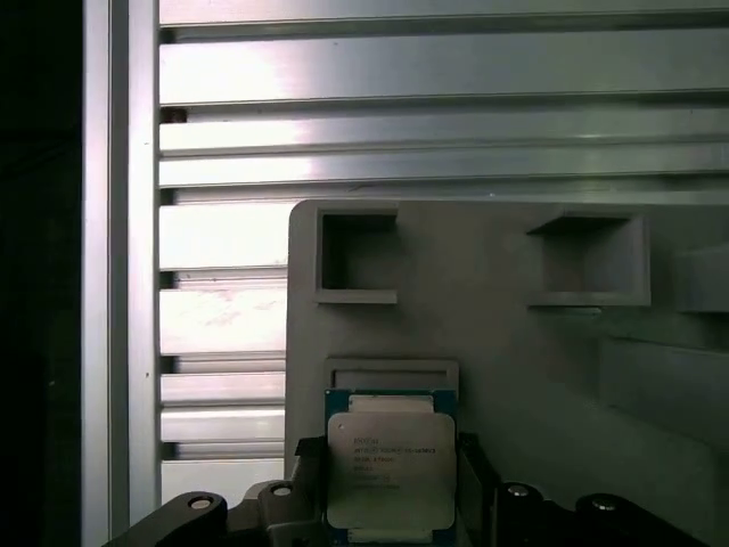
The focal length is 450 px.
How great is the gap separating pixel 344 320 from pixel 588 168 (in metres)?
0.137

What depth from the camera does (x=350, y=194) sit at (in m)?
0.216

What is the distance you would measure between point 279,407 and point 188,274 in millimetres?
77

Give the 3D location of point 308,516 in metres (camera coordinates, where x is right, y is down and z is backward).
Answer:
(-0.012, 0.054, -0.101)

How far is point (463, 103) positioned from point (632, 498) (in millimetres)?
198

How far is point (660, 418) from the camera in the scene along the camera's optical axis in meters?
0.165

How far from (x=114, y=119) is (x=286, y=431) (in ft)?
0.559

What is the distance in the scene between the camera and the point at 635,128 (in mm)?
216

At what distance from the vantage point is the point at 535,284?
0.205 metres

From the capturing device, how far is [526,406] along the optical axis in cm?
20.3

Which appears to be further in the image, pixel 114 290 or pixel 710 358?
pixel 114 290

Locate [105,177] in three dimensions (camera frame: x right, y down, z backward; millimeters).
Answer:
(-123, -48, -215)

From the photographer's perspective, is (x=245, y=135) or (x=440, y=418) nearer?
(x=440, y=418)

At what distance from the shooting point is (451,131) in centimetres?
21.7

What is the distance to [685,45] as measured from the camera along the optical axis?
21.7 centimetres

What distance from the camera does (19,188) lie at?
1.055 meters

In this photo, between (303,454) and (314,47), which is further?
(314,47)
